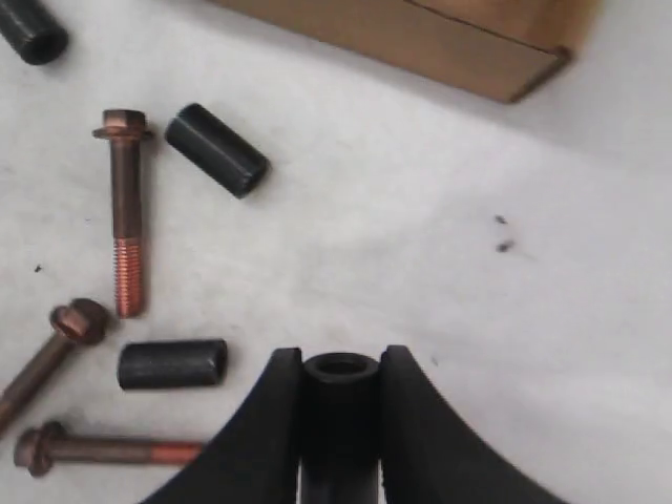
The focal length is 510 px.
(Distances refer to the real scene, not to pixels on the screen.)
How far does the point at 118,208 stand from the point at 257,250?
1.94 inches

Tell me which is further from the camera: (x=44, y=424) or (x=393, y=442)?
(x=44, y=424)

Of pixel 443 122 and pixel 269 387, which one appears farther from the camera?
pixel 443 122

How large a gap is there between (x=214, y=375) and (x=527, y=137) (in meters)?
0.14

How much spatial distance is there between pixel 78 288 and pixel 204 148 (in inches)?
2.70

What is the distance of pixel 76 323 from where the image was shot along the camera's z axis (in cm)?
17.6

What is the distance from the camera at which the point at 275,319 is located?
0.19 metres

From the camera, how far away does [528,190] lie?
18.4 centimetres

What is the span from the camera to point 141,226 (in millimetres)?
184

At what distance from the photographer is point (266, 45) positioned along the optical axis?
17.9 cm

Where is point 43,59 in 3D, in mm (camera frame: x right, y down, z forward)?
(-100, -58, 175)

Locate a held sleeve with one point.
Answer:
(339,420)

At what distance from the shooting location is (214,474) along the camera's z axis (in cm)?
7.2

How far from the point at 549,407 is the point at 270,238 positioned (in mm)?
117

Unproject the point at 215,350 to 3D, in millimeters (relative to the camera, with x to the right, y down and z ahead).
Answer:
(-42, 42, 178)

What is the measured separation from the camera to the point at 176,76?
17.8 centimetres

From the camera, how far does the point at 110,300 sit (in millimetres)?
185
